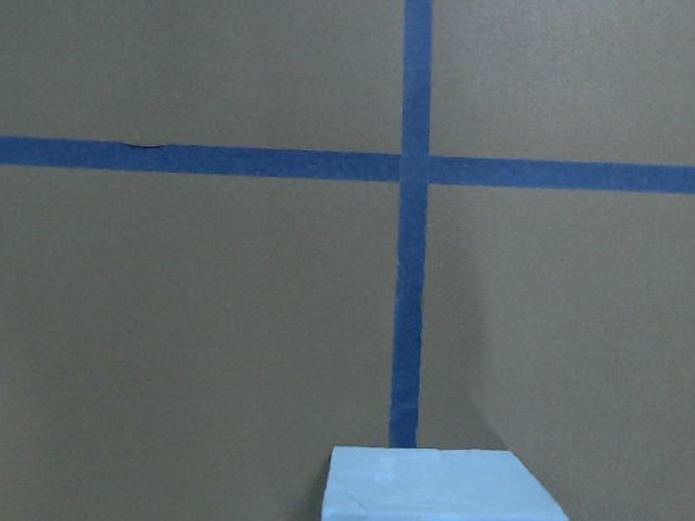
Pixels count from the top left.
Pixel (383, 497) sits 0.16 m from the camera.
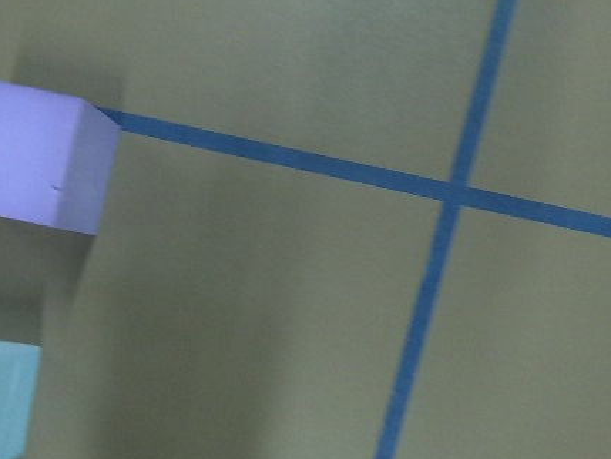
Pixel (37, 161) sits 0.29 m from the camera.
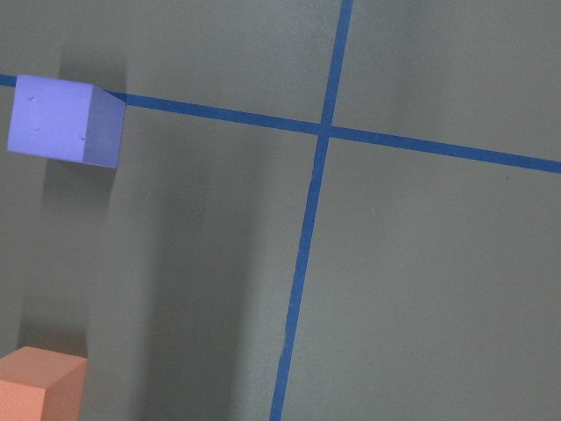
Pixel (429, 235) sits 0.36 m from the camera.
